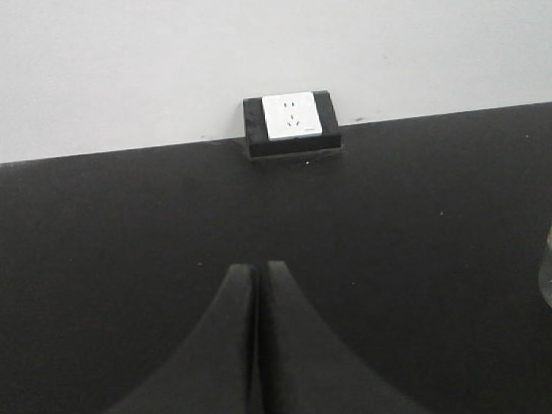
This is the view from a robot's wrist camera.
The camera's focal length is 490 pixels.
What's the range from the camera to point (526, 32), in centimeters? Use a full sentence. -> Point (526, 32) is at a depth of 82.7 centimeters.
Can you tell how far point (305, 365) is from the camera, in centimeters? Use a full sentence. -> Point (305, 365) is at a depth of 7.5 centimeters.
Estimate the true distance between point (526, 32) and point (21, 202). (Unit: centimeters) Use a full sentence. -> The distance separating point (526, 32) and point (21, 202) is roughly 83.8 centimeters.
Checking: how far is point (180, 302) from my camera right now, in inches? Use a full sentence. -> The z-distance from the camera to point (180, 302) is 19.4 inches.
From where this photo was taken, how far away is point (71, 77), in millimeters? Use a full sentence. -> Along the camera's viewing axis, point (71, 77) is 753 millimeters out.
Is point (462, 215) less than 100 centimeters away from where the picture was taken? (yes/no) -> yes
